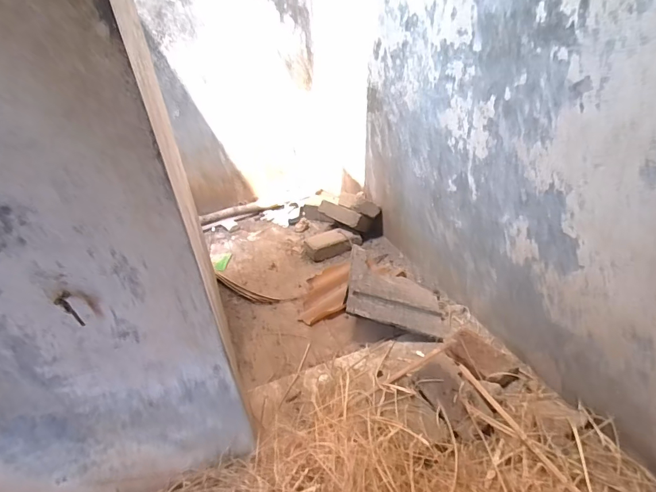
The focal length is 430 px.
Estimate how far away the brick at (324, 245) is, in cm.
165.1
